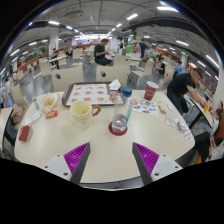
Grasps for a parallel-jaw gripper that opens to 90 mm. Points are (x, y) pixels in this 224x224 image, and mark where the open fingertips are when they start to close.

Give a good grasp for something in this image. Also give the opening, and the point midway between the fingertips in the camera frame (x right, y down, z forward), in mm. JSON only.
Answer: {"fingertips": [[112, 98], [134, 95]], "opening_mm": 83, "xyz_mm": [40, -50, 290]}

